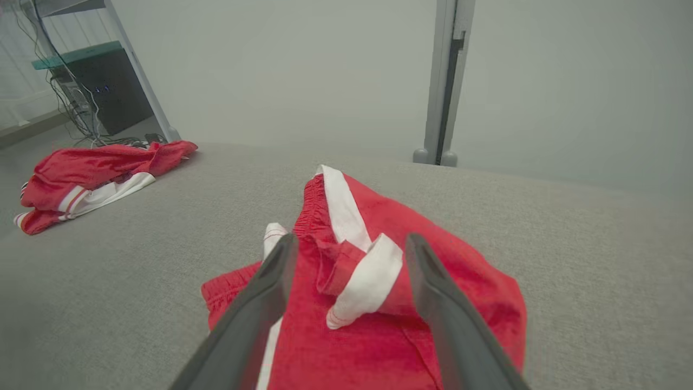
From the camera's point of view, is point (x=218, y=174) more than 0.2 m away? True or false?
true
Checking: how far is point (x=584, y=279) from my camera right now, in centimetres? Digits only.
22.0
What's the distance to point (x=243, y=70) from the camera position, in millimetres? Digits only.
771
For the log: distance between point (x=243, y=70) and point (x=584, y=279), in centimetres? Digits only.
88.6
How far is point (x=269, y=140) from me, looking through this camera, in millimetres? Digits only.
895
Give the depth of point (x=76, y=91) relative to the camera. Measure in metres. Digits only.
1.544
